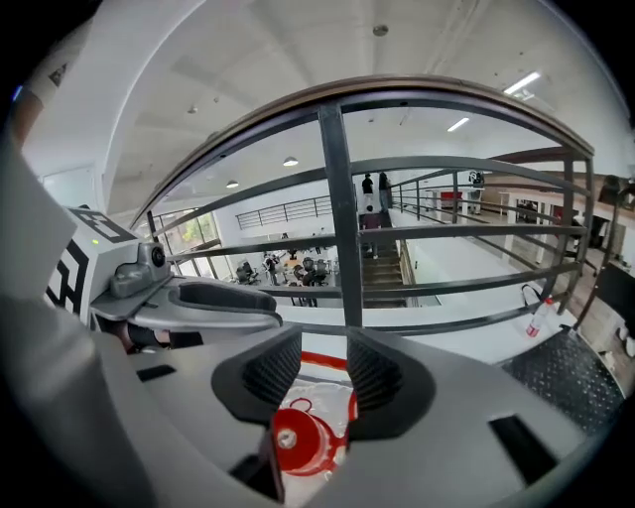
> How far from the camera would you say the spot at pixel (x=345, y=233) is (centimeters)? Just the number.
38.6
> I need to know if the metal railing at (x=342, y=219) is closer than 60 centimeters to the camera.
Yes
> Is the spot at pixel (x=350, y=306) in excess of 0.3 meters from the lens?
Yes
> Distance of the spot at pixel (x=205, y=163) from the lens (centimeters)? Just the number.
42.6
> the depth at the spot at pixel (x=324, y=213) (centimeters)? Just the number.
639.7
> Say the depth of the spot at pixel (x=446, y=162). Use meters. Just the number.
0.266
